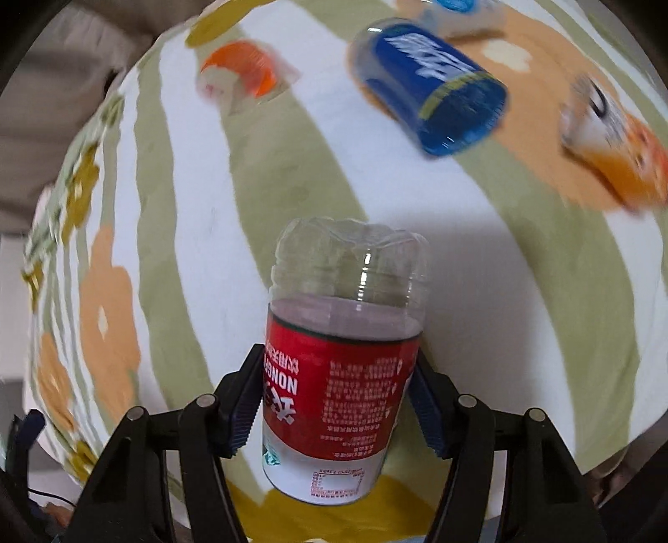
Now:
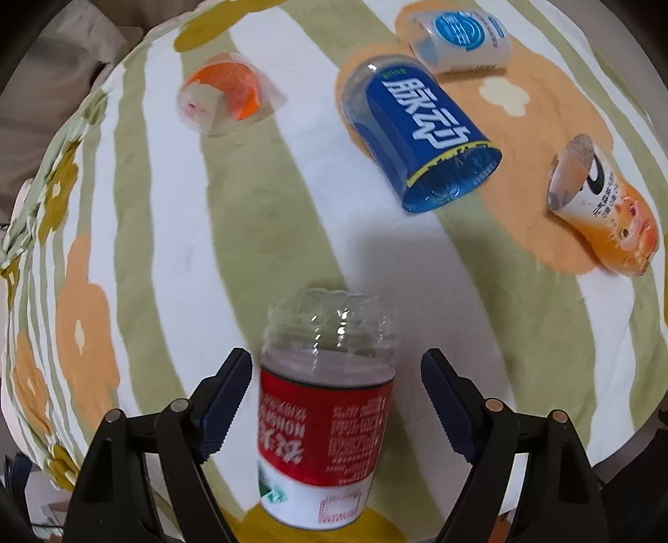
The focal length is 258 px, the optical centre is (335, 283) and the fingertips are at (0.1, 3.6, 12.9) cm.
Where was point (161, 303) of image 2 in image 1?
[183, 271]
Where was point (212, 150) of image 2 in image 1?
[232, 126]
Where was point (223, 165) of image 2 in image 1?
[244, 136]
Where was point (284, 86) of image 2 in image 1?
[298, 64]
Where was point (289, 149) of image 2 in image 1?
[306, 110]
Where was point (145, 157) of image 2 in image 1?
[167, 144]
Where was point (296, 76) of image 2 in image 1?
[308, 54]
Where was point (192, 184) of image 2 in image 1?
[213, 159]
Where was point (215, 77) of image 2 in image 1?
[231, 60]
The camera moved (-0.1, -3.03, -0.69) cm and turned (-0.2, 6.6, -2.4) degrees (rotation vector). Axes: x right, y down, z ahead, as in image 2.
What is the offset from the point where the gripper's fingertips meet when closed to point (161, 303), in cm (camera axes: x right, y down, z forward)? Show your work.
Match in image 1: (183, 271)
Lens distortion: too large to triangulate
Estimated depth: about 16.4 cm
Right of the camera: about -13.3 cm
Down from the camera: about 1.5 cm
Offset = (right, down, depth) - fingertips = (-13.3, 1.5, 16.4) - (0.1, 3.6, 12.9) = (-13.4, -2.1, 3.5) cm
Is that point where the fingertips would close? no
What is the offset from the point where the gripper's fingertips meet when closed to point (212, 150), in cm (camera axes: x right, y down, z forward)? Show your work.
Match in image 1: (232, 126)
Lens distortion: too large to triangulate
Estimated depth: about 17.1 cm
Right of the camera: about -10.0 cm
Down from the camera: about -10.8 cm
Offset = (right, down, depth) - fingertips = (-10.0, -10.8, 17.1) - (0.1, 3.6, 12.9) = (-10.1, -14.4, 4.2) cm
Is that point where the fingertips would close? no
